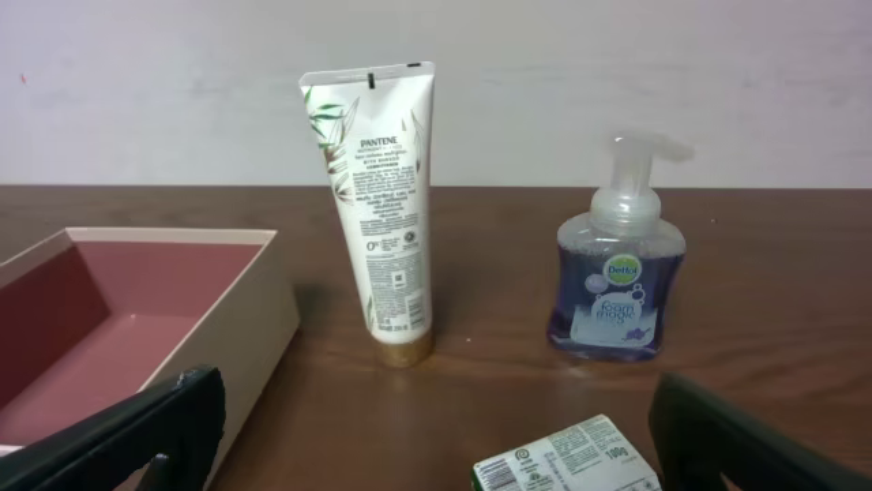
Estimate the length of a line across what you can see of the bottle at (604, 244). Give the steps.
Physical size ≈ 7.8 cm
Edge pixels: (558, 240), (684, 253)
Apparent size = √((684 - 558)² + (253 - 240)²) = 127 px
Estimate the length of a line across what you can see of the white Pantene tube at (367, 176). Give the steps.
Physical size ≈ 17.3 cm
Edge pixels: (367, 68), (367, 325)
Apparent size = 325 - 68 = 257 px
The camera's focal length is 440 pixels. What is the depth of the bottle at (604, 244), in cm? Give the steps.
Depth = focal length · physical size / apparent size = 440 · 7.8 / 127 = 27.0 cm
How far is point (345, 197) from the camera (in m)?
0.269
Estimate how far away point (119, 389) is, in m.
0.325
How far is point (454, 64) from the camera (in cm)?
53.0
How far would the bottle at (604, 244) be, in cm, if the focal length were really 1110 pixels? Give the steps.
Depth = focal length · physical size / apparent size = 1110 · 7.8 / 127 = 68.2 cm
